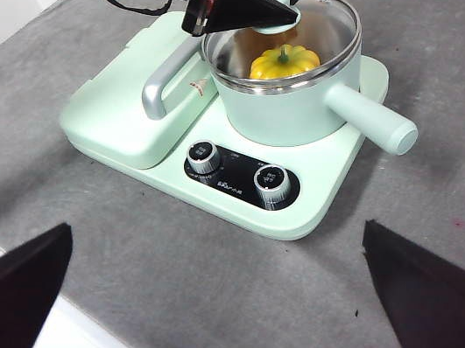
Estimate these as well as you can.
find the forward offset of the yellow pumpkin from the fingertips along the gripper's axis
0.33 m
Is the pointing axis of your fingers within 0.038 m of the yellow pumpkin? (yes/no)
no
